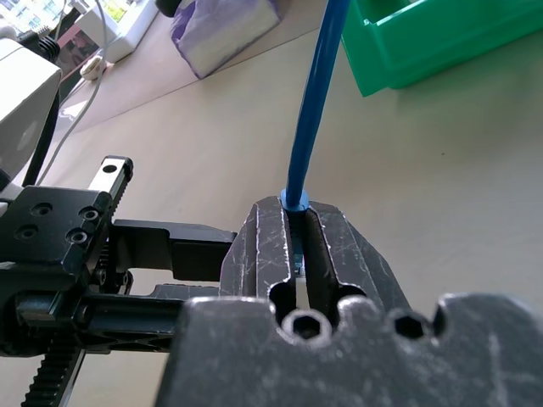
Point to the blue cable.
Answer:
[315, 102]

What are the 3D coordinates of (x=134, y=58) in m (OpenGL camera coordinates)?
(-0.226, 0.248, -0.565)

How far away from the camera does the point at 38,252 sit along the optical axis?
0.093 meters

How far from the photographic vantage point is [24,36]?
104mm

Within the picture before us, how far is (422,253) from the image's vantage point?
133 millimetres

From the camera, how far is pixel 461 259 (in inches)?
4.90

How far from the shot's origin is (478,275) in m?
0.119

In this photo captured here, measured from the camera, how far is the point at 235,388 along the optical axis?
0.037m

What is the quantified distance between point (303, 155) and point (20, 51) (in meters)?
0.088

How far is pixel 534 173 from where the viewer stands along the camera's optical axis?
0.408ft

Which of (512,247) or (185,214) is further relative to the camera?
(185,214)

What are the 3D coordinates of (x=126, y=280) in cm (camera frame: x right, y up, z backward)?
(-5.8, -3.2, -13.8)

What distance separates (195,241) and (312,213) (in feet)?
0.200

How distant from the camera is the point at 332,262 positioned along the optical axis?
67 millimetres

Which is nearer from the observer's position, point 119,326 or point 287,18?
point 119,326

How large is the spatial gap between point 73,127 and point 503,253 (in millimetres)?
584

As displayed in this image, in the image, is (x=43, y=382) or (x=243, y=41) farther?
(x=243, y=41)

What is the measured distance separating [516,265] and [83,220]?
0.145m
